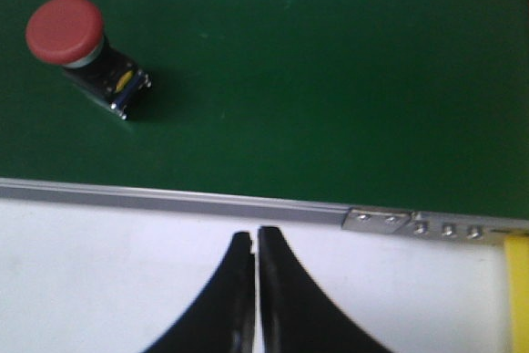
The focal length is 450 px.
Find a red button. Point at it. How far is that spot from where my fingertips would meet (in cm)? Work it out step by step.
Where the fingertips would meet: at (263, 265), depth ≈ 11.7 cm
Red button: at (66, 28), depth ≈ 21.3 cm
Ahead = object depth - fingertip depth = 21.3 - 11.7 = 9.6 cm
Right of the fingertips ≈ -9.1 cm
Down from the fingertips ≈ -8.5 cm
Straight-line distance = sqrt(ahead^2 + right^2 + down^2) = sqrt(9.6^2 + (-9.1)^2 + (-8.5)^2) = 15.7 cm
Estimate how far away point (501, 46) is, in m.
0.274
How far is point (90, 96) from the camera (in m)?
0.287
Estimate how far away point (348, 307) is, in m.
0.291
